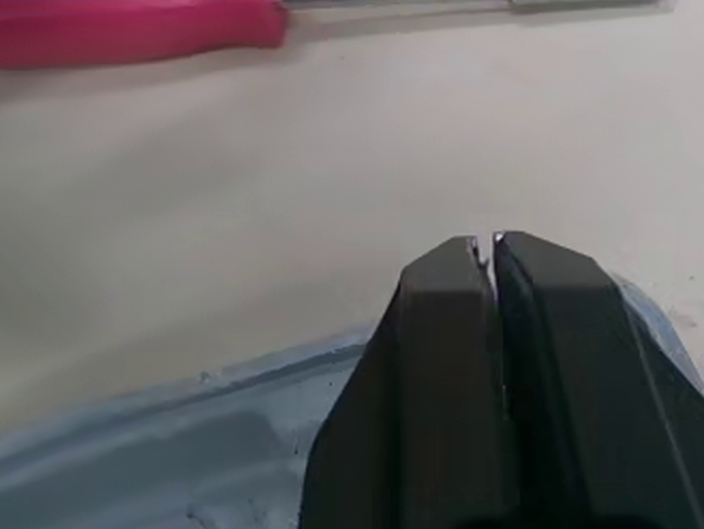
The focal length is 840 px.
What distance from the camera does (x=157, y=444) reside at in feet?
0.45

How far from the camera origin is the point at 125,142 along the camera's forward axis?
0.21m

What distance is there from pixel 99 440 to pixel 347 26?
4.90 inches

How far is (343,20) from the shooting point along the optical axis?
0.712 feet

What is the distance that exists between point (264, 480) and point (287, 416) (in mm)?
12

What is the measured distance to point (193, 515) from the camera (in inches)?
5.49

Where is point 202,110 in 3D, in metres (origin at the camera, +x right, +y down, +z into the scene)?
(-0.038, -0.039, 0.212)

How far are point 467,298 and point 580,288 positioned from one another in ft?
0.03

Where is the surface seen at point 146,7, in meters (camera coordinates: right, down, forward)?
(-0.052, -0.065, 0.209)

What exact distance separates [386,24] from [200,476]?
0.12 meters

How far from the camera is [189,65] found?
22.2 cm

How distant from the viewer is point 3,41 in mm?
220

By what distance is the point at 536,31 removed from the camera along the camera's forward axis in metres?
0.20

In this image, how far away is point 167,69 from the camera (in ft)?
0.73

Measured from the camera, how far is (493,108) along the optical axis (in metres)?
0.19

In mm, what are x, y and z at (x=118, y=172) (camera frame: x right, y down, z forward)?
(-57, -23, 207)

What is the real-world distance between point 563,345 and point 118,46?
179 millimetres

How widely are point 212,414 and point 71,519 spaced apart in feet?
0.11
